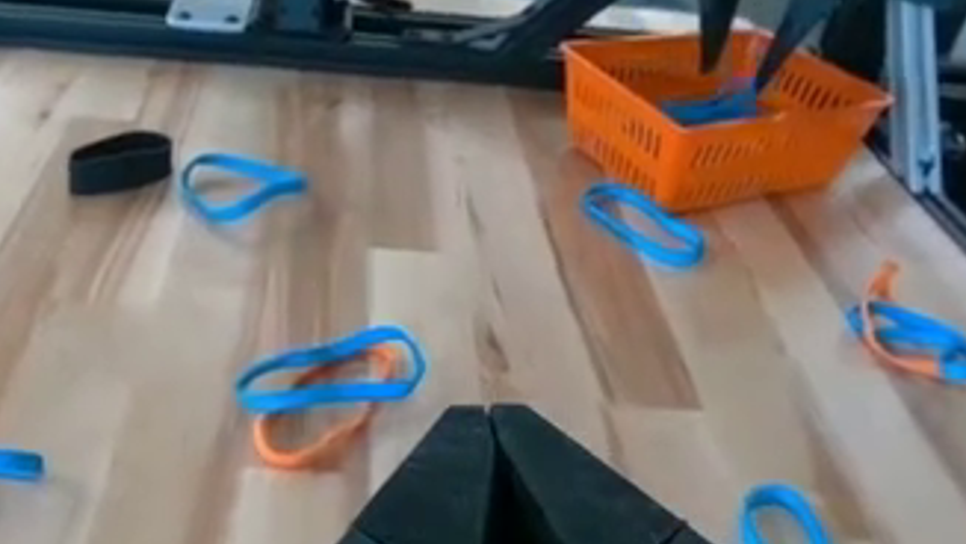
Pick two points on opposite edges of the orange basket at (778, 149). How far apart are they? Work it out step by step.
Real span: about 16.6 cm
Edge pixels: (571, 130), (884, 108)
Span in pixels = sqrt((884 - 571)^2 + (130 - 108)^2) = 314 px
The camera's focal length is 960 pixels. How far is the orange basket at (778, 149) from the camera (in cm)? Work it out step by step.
Depth = focal length * real span / span in pixels = 960 * 16.6 / 314 = 50.8 cm
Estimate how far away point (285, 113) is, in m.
0.55
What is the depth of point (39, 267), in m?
0.41
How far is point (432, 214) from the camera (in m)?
0.48
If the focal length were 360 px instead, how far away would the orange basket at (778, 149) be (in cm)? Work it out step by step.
Depth = focal length * real span / span in pixels = 360 * 16.6 / 314 = 19.0 cm
